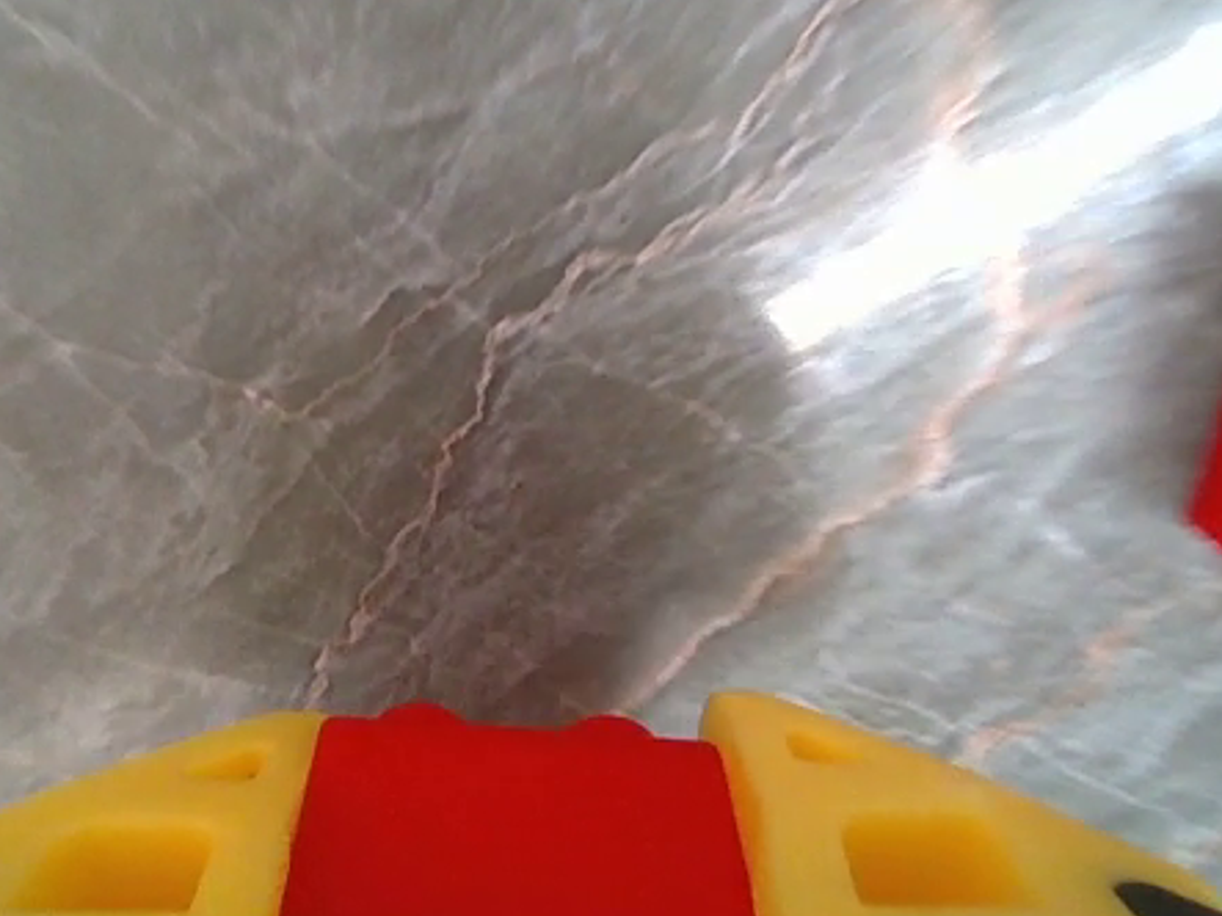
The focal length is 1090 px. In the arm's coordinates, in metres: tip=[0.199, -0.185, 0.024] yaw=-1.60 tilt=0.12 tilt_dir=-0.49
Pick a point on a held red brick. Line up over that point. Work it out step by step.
Held red brick: pixel (525, 867)
Where the gripper would land: (503, 651)
Offset right in the image ≈ 0.000 m
Offset up in the image ≈ 0.014 m (measured in the arm's xy plane; from this camera angle, the point appears below the landing spot)
Image right, in the arm's axes = (cos(yaw), sin(yaw)) = (cos(-1.60), sin(-1.60)) = (-0.029, -1.000)
Image up, in the arm's axes = (-sin(yaw), cos(yaw)) = (1.000, -0.029)
Move = offset right × image right + offset up × image up = 0.000 × (-0.029, -1.000) + 0.014 × (1.000, -0.029) = (0.014, 0.000) m
Goal = tip + move = (0.199, -0.185) + (0.014, 0.000) = (0.213, -0.185) m
Length of the move = √(0.014² + 0.000²) = 0.014 m
Lined up already (within 0.02 m)? 0.014 < 0.02, so yes
